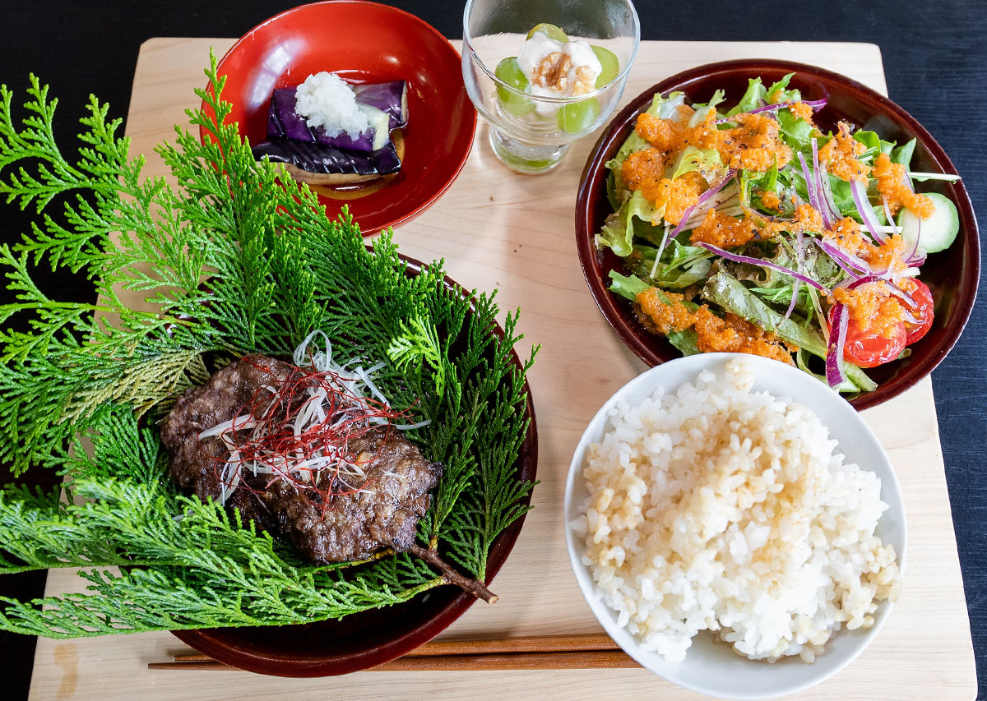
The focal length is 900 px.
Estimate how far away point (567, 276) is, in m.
0.410
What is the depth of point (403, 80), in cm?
44.1
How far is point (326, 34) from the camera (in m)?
0.439
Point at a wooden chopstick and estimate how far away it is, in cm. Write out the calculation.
Location: (479, 654)
Edges: (147, 666), (625, 654)
Apparent size = sqrt((625 - 147)^2 + (666 - 654)^2) = 478 px
Actual size ≈ 19.3 cm
Depth = focal length * actual size / apparent size = 900 * 19.3 / 478 = 36.3 cm
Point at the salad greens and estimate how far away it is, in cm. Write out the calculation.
Location: (776, 228)
Edges: (610, 159), (929, 296)
Apparent size = sqrt((929 - 610)^2 + (296 - 159)^2) = 347 px
Actual size ≈ 14.7 cm
Depth = focal length * actual size / apparent size = 900 * 14.7 / 347 = 38.1 cm
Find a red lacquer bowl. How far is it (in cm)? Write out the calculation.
Location: (370, 624)
Edges: (275, 675), (536, 453)
Apparent size = sqrt((536 - 275)^2 + (675 - 453)^2) = 343 px
Actual size ≈ 12.5 cm
Depth = focal length * actual size / apparent size = 900 * 12.5 / 343 = 32.8 cm
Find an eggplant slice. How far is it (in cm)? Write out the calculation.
Location: (330, 161)
Edges: (255, 154), (399, 168)
Apparent size = sqrt((399 - 255)^2 + (168 - 154)^2) = 145 px
Actual size ≈ 6.8 cm
Depth = focal length * actual size / apparent size = 900 * 6.8 / 145 = 42.2 cm
